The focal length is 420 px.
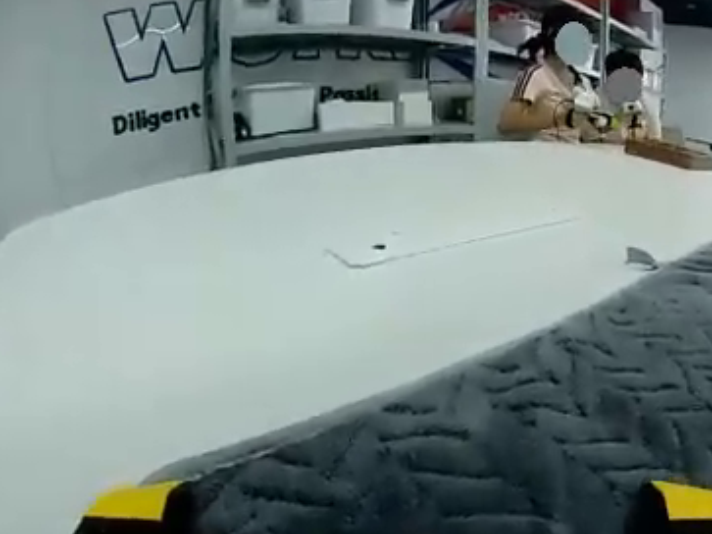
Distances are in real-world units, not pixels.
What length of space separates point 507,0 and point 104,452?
3.648 m

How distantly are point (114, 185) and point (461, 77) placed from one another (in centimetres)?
251.5

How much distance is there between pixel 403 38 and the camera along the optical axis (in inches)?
79.33

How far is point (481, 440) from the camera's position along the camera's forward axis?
12.5 centimetres

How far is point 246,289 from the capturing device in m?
0.257

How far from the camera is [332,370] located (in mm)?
175

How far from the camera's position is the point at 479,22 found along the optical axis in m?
2.122

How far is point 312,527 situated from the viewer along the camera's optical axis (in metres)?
0.098

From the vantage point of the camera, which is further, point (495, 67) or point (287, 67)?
point (495, 67)

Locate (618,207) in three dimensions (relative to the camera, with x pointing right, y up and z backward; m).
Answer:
(0.313, 0.080, -0.427)

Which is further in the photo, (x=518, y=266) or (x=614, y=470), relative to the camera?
(x=518, y=266)

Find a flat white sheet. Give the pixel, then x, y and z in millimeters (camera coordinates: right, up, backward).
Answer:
(442, 244), at (65, 18, -310)

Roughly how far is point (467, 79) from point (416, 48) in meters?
0.528

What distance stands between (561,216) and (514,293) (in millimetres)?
200

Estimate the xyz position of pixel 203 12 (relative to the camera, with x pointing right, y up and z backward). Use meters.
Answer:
(-0.934, 1.492, -1.990)

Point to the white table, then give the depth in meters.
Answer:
(167, 289), 0.267 meters

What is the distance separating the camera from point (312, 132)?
211.3 cm

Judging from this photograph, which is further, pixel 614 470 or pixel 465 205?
pixel 465 205

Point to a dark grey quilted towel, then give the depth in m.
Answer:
(660, 405), 0.126 m

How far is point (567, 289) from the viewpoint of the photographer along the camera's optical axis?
0.755ft
